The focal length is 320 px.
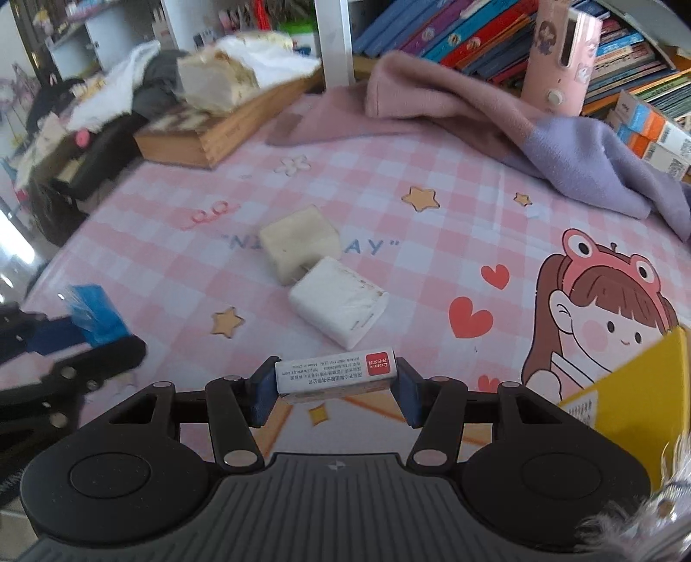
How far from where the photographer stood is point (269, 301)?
0.786 feet

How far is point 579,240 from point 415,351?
8.22 inches

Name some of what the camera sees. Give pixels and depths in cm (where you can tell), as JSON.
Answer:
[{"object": "white eraser", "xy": [335, 375], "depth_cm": 12.5}, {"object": "yellow box", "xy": [639, 389]}]

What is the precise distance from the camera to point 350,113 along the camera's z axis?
0.330 meters

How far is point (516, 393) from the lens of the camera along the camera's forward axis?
80mm

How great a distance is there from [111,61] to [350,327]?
108.6cm

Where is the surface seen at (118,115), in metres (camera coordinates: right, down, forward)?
(-0.388, -0.312, 0.425)

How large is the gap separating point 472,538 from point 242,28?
779 millimetres

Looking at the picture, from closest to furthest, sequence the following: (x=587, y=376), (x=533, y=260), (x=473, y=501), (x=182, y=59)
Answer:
1. (x=473, y=501)
2. (x=587, y=376)
3. (x=533, y=260)
4. (x=182, y=59)

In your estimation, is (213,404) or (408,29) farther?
(408,29)

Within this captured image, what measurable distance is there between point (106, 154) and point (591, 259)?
0.690 meters

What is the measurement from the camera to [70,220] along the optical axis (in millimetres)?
503

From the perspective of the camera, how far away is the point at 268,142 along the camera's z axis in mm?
362

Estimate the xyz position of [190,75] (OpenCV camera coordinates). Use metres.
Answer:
(-0.168, -0.249, 0.291)

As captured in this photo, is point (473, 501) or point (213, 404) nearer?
point (473, 501)

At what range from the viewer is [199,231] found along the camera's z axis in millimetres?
290

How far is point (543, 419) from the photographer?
6.7cm

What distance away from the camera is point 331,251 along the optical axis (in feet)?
0.768
